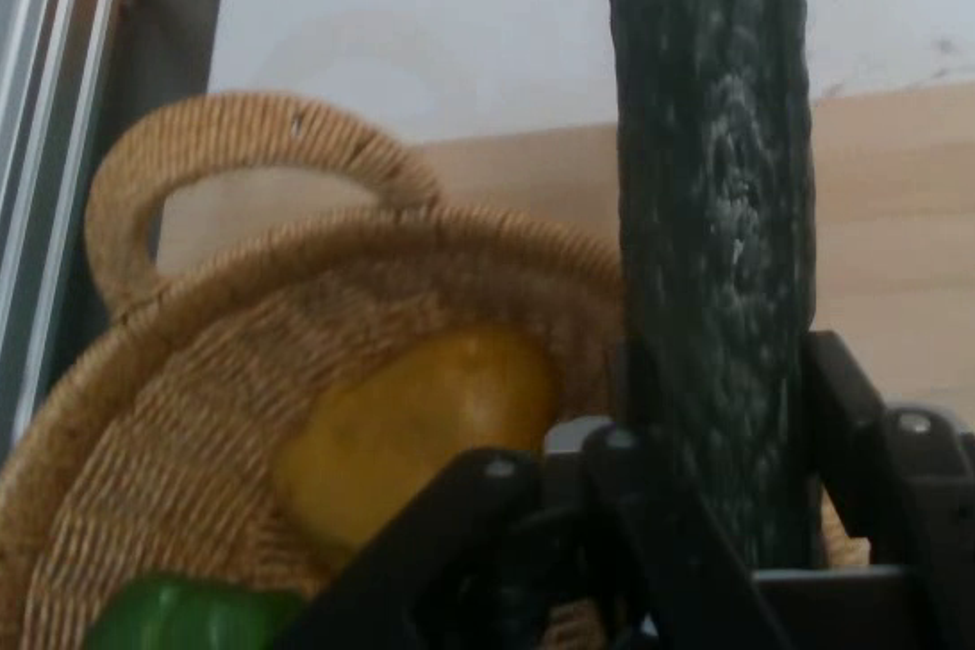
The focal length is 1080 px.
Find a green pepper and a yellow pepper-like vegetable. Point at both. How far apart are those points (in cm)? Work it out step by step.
Green pepper: pixel (163, 609), depth ≈ 29.8 cm
Yellow pepper-like vegetable: pixel (472, 386), depth ≈ 31.6 cm
Gap across the image ≈ 10.1 cm
Depth gap = 31.6 - 29.8 = 1.8 cm
Total distance = sqrt(gap across the image^2 + depth gap^2) = sqrt(10.1^2 + 1.8^2) = 10.3 cm
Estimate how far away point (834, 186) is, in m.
0.35
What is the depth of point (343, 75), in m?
0.43
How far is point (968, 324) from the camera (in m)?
0.32
